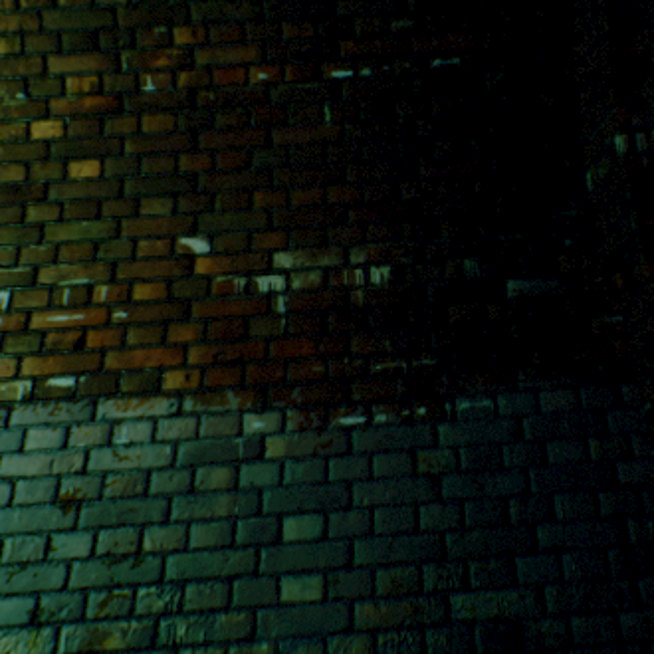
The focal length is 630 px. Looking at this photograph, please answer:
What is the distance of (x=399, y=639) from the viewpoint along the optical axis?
6.98ft

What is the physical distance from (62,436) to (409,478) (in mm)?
1274

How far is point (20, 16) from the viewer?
2.87m

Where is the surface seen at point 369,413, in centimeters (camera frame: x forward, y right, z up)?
(240, 18, -31)

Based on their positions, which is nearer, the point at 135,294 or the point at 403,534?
the point at 403,534

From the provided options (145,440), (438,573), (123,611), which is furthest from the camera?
(145,440)

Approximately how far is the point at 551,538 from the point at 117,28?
2688mm

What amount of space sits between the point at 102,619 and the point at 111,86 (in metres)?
2.06

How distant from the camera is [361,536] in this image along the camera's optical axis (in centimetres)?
226

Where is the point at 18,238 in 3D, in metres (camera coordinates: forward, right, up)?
(2.87, -1.23, 0.39)

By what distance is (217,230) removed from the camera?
2.73 meters

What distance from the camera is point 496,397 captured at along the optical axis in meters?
2.33

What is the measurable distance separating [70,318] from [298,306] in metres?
0.89

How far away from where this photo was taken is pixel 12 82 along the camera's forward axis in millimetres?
2919

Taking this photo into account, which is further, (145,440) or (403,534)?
(145,440)

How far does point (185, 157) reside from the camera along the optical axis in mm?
2808

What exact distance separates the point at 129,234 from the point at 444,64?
4.97 ft

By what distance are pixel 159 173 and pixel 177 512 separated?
137 centimetres

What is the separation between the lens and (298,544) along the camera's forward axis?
2288 mm

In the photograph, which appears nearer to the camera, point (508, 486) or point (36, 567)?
point (508, 486)

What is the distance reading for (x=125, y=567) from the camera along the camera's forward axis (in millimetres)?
2370

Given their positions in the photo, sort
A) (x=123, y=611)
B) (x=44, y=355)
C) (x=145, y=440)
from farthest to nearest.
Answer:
(x=44, y=355)
(x=145, y=440)
(x=123, y=611)

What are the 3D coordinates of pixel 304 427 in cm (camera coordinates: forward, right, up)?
(242, -6, -35)
